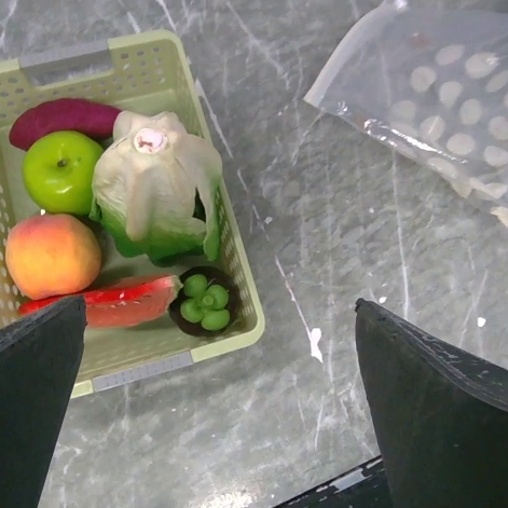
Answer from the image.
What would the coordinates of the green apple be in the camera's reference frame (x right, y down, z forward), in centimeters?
(-15.3, -8.5, 40.5)
